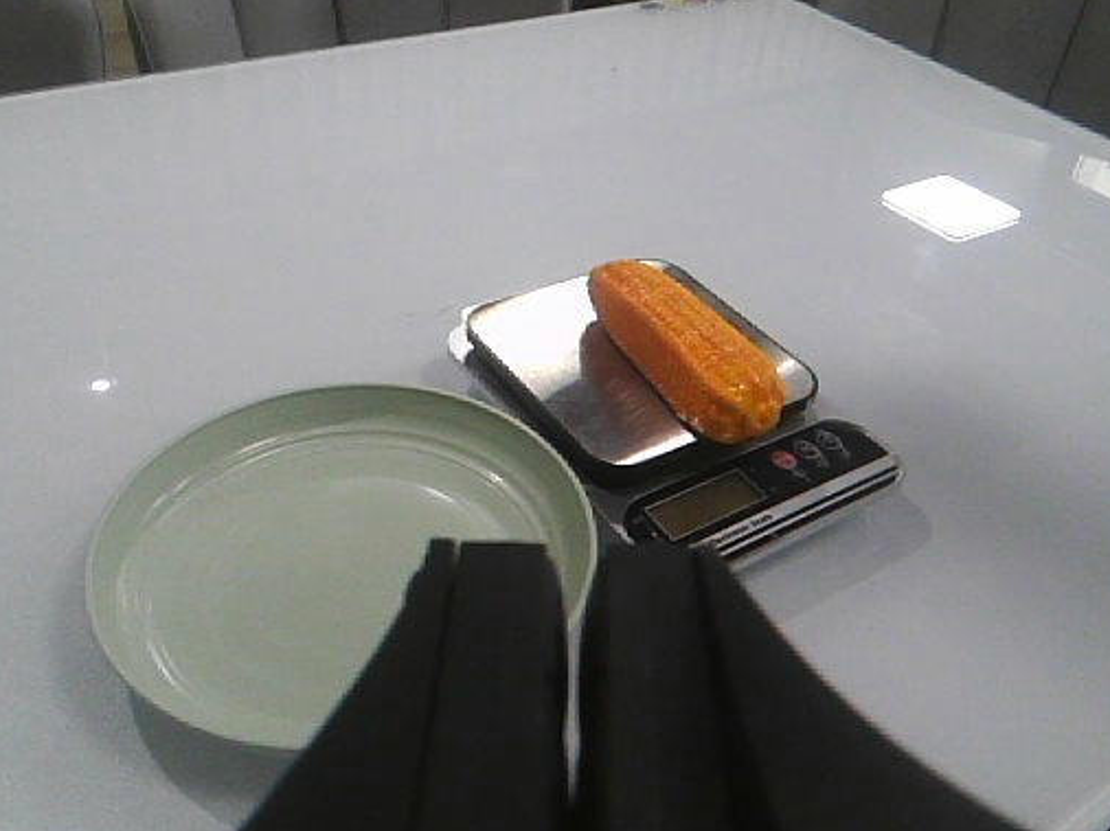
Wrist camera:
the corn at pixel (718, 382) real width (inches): 1.8
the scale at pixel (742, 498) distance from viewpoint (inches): 18.7
